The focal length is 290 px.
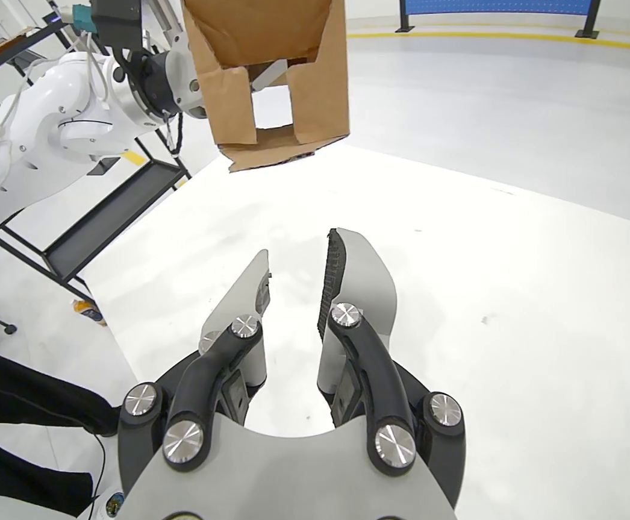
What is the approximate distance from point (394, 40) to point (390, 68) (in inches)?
23.95

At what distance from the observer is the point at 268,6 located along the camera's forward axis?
0.457 ft

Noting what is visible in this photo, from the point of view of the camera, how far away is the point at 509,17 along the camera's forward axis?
208.4 centimetres

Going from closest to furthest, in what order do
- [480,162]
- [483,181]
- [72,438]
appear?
[483,181], [72,438], [480,162]

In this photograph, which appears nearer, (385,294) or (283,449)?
(283,449)

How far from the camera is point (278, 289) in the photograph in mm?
458

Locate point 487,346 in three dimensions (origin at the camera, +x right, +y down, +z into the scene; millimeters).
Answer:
(194, 103, 340)

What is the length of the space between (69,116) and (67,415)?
93.9 centimetres

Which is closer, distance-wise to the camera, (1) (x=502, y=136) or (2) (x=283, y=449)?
(2) (x=283, y=449)

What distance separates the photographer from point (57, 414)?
30.09 inches

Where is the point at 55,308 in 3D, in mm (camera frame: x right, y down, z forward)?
(-1535, 296, 1558)

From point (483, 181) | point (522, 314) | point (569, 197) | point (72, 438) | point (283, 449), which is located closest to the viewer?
point (283, 449)

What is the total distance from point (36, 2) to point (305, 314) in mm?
5908

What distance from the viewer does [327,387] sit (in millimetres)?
98

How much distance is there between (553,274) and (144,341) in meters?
0.606

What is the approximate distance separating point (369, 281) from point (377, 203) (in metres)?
0.428

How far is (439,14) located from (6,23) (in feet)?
17.602

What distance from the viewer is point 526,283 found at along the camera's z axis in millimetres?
371

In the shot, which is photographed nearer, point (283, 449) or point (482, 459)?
point (283, 449)

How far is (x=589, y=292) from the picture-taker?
345 millimetres

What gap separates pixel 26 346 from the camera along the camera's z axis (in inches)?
56.33

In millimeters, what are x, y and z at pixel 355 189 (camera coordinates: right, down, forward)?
(64, -128, 551)

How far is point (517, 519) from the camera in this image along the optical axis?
0.819 feet
